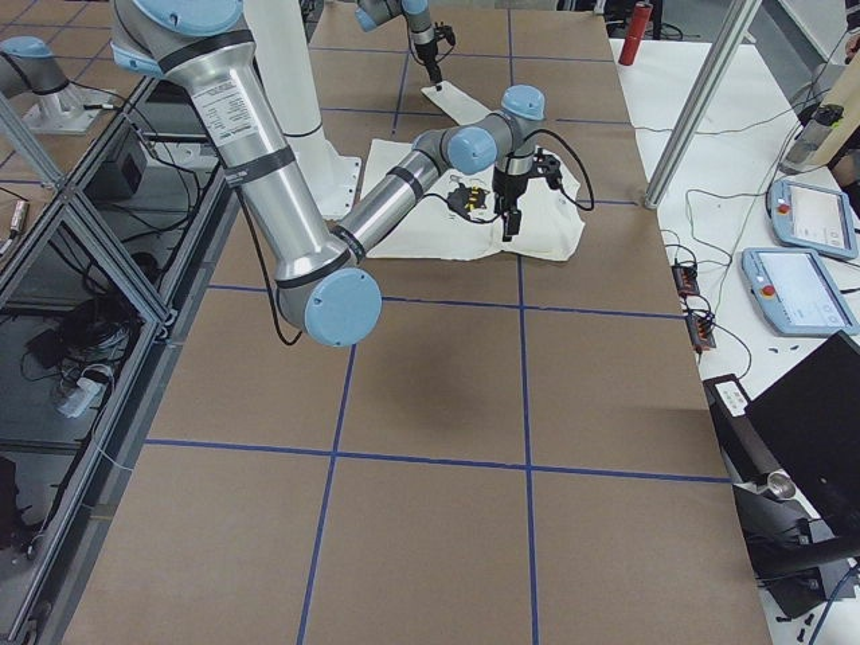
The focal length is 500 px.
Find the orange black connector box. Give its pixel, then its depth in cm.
(687, 281), 137.7 cm
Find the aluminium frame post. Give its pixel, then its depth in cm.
(738, 22), 102.1 cm
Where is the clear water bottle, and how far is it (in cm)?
(812, 135), 162.8 cm
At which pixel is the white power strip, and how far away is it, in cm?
(77, 405), 184.3 cm
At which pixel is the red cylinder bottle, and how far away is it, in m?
(640, 19), 1.944 m
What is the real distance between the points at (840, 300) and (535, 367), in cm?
91.3
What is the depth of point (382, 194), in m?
0.892
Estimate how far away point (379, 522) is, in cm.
94.6
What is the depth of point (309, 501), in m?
0.968
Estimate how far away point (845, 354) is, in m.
0.780
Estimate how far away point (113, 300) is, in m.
2.043
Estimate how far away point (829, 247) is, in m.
1.467
